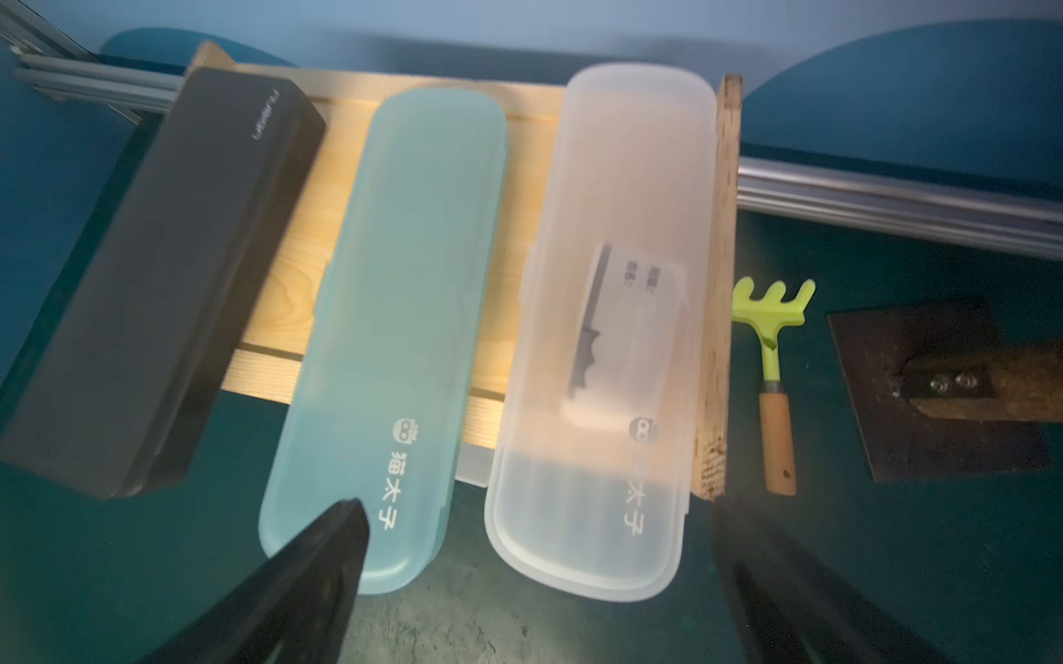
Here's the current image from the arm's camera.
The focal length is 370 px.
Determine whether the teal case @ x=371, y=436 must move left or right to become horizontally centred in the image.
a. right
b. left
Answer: a
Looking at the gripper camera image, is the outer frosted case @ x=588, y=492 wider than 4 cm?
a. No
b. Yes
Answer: b
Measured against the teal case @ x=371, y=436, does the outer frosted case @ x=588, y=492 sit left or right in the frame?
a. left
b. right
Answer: b
